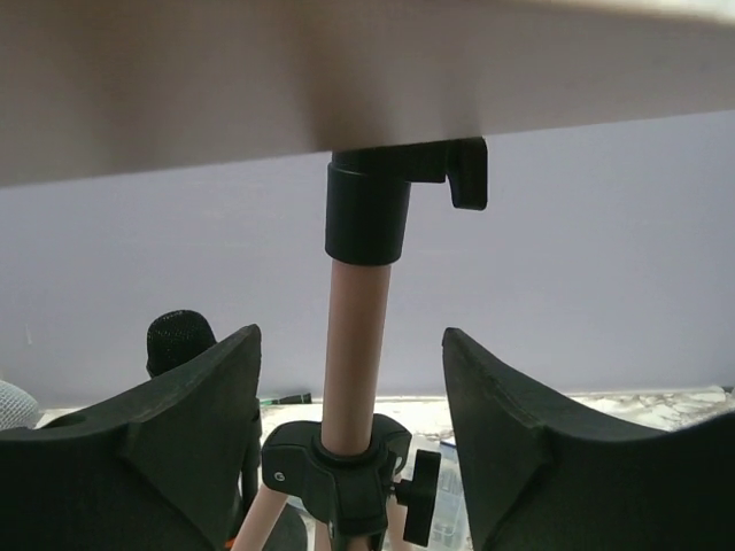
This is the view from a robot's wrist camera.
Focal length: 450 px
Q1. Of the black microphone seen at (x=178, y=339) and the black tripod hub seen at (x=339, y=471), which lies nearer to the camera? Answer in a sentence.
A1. The black tripod hub is closer.

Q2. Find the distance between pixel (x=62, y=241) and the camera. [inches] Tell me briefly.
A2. Roughly 21.3 inches.

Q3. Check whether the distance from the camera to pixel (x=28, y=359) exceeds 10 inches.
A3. yes

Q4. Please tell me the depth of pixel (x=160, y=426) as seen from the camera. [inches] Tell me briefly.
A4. 3.1 inches, roughly.

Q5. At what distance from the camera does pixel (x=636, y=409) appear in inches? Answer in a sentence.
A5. The camera is 28.9 inches from pixel (x=636, y=409).

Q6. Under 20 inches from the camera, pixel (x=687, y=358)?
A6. no

